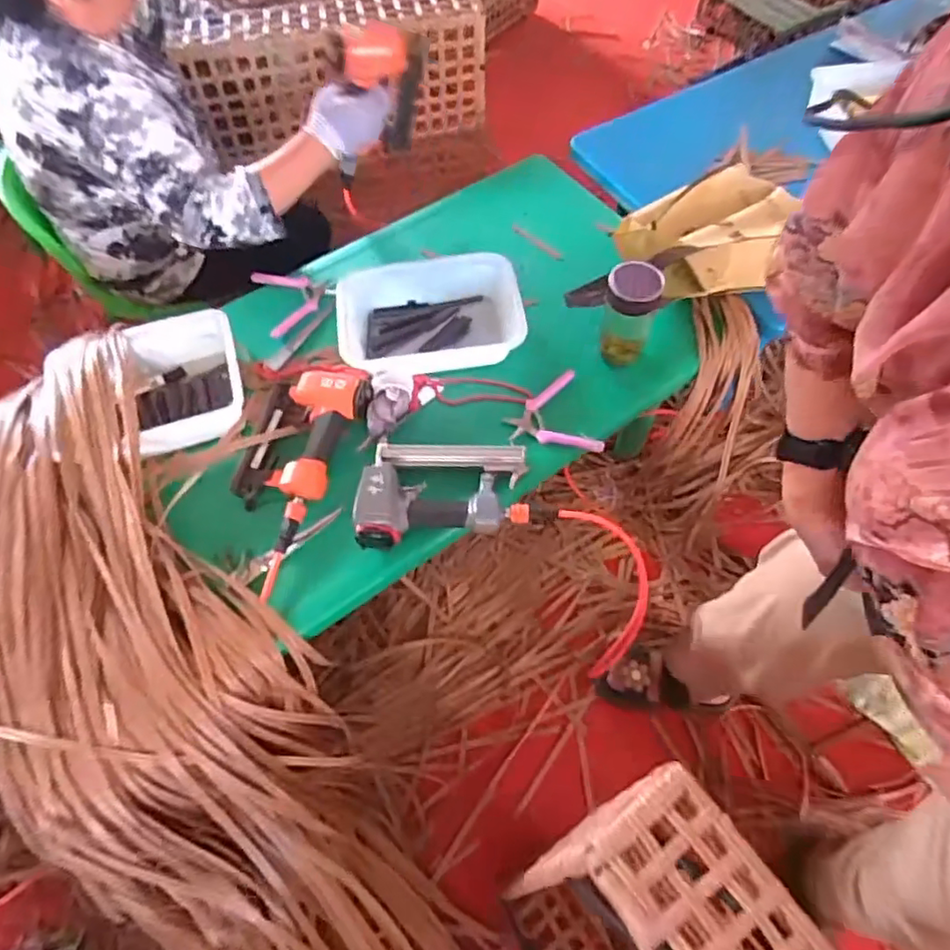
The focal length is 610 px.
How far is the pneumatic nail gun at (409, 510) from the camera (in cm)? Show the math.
Edges: (353, 504), (510, 507)
True size across the line of sight ≈ 21.3 cm
Apparent size = √((510 − 353)² + (507 − 504)²) = 157 px
Distance from the camera = focal length × true size / apparent size = 610 × 21.3 / 157 = 82.8 cm
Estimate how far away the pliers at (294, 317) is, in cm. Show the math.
Edges: (251, 276), (334, 291)
True size across the line of sight ≈ 14.5 cm
Apparent size = √((334 − 251)² + (291 − 276)²) = 84 px
Distance from the camera = focal length × true size / apparent size = 610 × 14.5 / 84 = 105.3 cm
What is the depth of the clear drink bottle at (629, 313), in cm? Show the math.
Edges: (637, 260), (625, 366)
True size across the line of sight ≈ 16.0 cm
Apparent size = √((637 − 625)² + (366 − 260)²) = 107 px
Distance from the camera = focal length × true size / apparent size = 610 × 16.0 / 107 = 91.2 cm
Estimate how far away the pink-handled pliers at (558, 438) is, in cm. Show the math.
Edges: (509, 442), (604, 442)
True size across the line of sight ≈ 14.2 cm
Apparent size = 604 − 509 = 95 px
Distance from the camera = focal length × true size / apparent size = 610 × 14.2 / 95 = 91.2 cm
